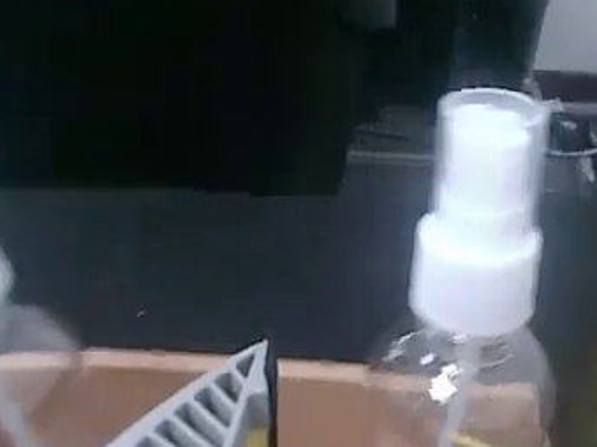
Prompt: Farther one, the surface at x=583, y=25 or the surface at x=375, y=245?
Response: The surface at x=583, y=25

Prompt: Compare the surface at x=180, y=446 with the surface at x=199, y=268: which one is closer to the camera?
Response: The surface at x=180, y=446

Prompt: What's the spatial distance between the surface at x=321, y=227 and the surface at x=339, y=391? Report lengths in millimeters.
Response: 142 mm

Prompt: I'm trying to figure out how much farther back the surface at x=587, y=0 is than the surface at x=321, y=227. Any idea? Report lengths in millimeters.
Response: 1198 mm

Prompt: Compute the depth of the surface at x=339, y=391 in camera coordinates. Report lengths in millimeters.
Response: 236 mm

